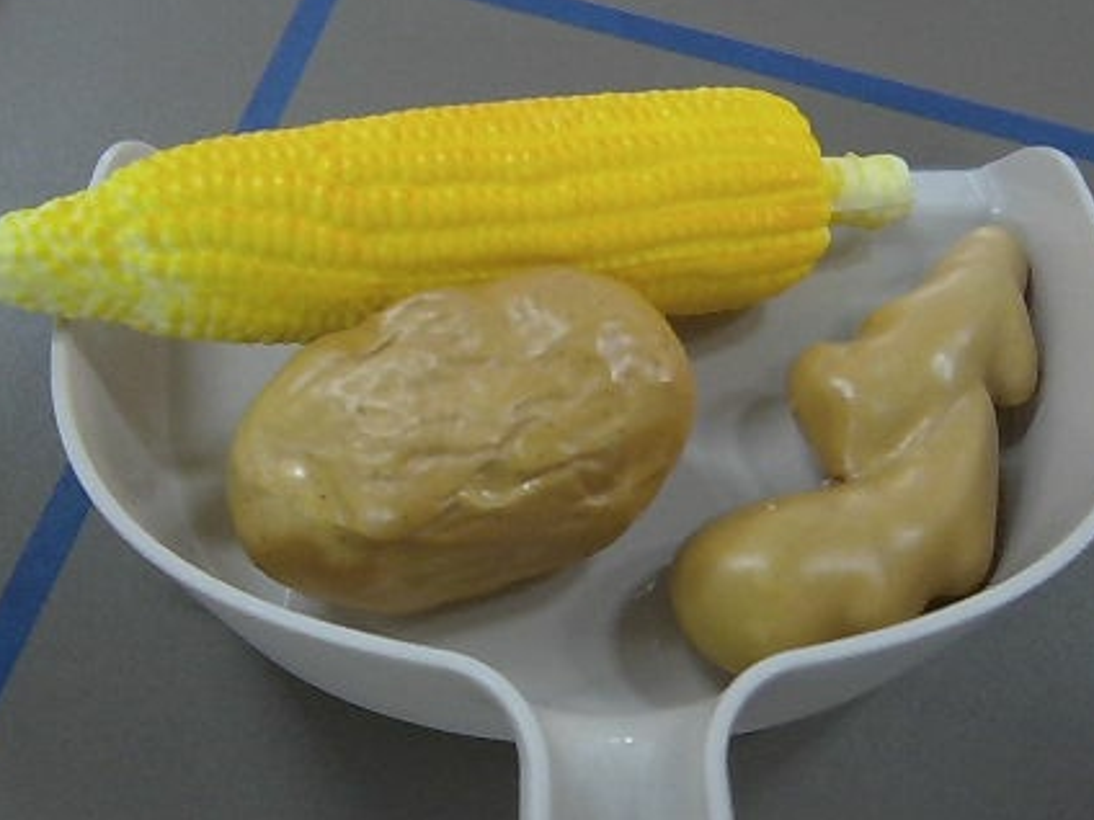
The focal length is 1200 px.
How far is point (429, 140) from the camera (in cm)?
22.8
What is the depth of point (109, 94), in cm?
32.7
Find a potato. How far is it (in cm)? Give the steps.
Pixel: (463, 444)
Endpoints: (234, 516), (689, 365)
Size in the image = √((689 - 234)² + (516 - 365)²) = 479 px
True size ≈ 8.6 cm
Depth = focal length · true size / size in the image = 1200 · 8.6 / 479 = 21.5 cm
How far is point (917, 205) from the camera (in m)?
0.271
